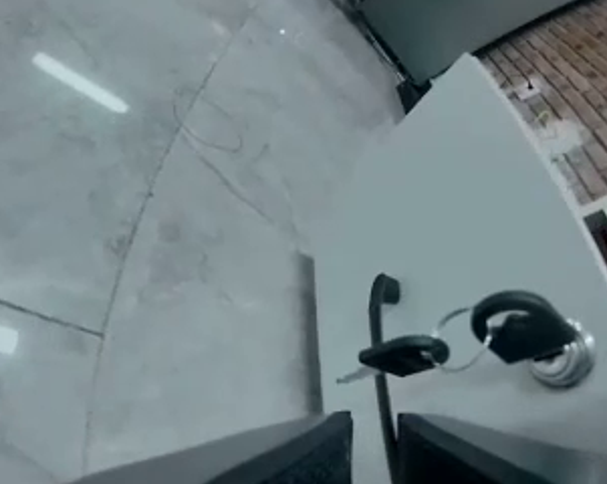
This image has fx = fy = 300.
From where the picture was taken, the surface at x=136, y=303 is about 17.2 cm away.
The picture puts the surface at x=567, y=158 at a depth of 72.6 cm.
In the real scene, the surface at x=424, y=37 and the surface at x=289, y=15 are separated by 92.0 cm, point to point.
From where the picture was taken, the surface at x=587, y=132 is about 69.6 cm away.
The vector from the surface at x=587, y=132 to the surface at x=567, y=158 has a length of 12.6 cm.
The surface at x=170, y=378 sits 16.5 cm from the camera.
The surface at x=289, y=15 appears at a camera distance of 55.1 cm.
